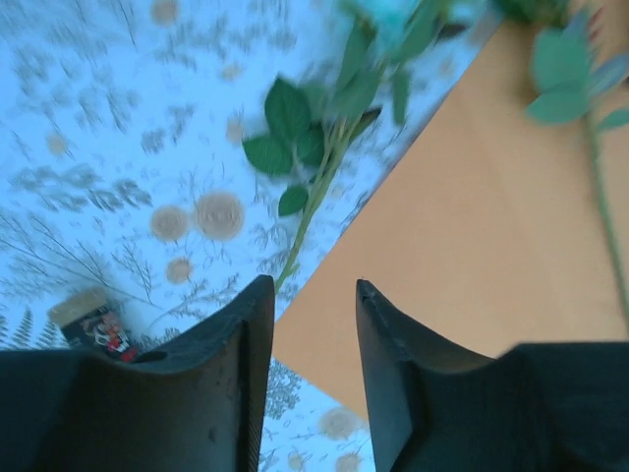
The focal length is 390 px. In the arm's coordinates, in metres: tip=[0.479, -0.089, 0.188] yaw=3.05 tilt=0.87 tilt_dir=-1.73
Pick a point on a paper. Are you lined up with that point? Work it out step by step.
Paper: pixel (479, 236)
Where the gripper would land if it went straight down: (301, 258)
Error right in the picture ≈ 0.149 m
Error up in the picture ≈ 0.017 m
Picture right, in the arm's axes = (cos(yaw), sin(yaw)) = (cos(3.05), sin(3.05)) = (-0.996, 0.091)
Picture up, in the arm's axes = (-sin(yaw), cos(yaw)) = (-0.091, -0.996)
Move = error right * picture right + error up * picture up = 0.149 * (-0.996, 0.091) + 0.017 * (-0.091, -0.996) = (-0.150, -0.003) m
Target = tip + move = (0.479, -0.089) + (-0.150, -0.003) = (0.329, -0.092) m
Length of the move = sqrt((-0.150)^2 + (-0.003)^2) = 0.150 m
Lined up (within 0.02 m)? 0.150 >= 0.02, so no
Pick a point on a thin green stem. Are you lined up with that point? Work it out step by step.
Thin green stem: pixel (591, 127)
Where the gripper would land if it went straight down: (301, 258)
Error right in the picture ≈ 0.238 m
Error up in the picture ≈ 0.107 m
Picture right, in the arm's axes = (cos(yaw), sin(yaw)) = (cos(3.05), sin(3.05)) = (-0.996, 0.091)
Picture up, in the arm's axes = (-sin(yaw), cos(yaw)) = (-0.091, -0.996)
Move = error right * picture right + error up * picture up = 0.238 * (-0.996, 0.091) + 0.107 * (-0.091, -0.996) = (-0.247, -0.085) m
Target = tip + move = (0.479, -0.089) + (-0.247, -0.085) = (0.232, -0.174) m
Length of the move = sqrt((-0.247)^2 + (-0.085)^2) = 0.261 m
Lined up (within 0.02 m)? 0.261 >= 0.02, so no
